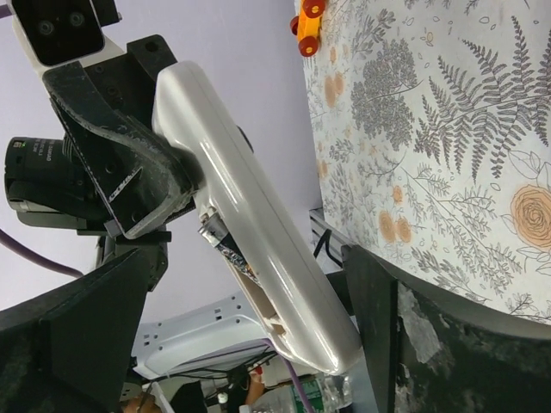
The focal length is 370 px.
Longest side of the remote control — how long? Measure in cm. -> 12.7 cm, roughly.
quick check: the orange toy car or the remote control closer to cam? -> The remote control is nearer the lens.
Give the 3D distance separating the remote control at (251,215) and the orange toy car at (307,24). Measure in cm. -> I'd say 46.6 cm.
